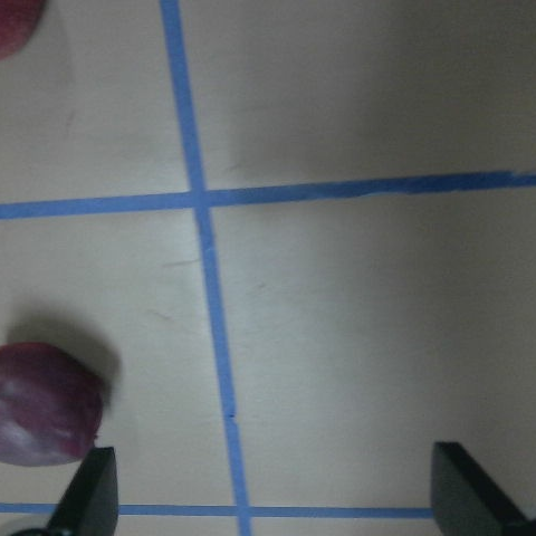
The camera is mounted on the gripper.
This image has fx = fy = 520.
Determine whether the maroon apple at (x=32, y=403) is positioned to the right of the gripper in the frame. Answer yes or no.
No

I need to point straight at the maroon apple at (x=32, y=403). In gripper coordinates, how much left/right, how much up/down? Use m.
0.130m left, then 0.038m down

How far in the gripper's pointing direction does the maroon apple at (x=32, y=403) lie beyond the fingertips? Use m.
0.141m

